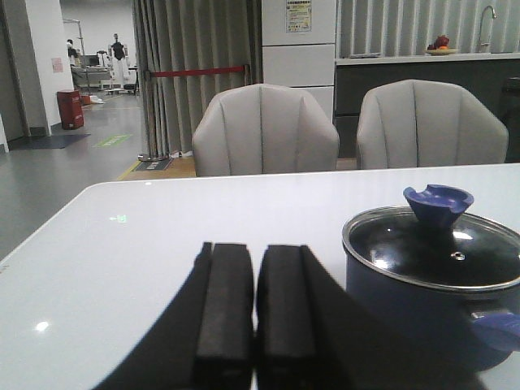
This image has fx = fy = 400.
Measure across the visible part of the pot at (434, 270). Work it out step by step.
Actual span ≈ 15.4 cm
Opposite edges: (431, 184), (431, 348)
Apparent span = 348 − 184 = 164 px
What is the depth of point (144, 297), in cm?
47.1
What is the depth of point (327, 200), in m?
0.754
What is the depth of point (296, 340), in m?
0.079
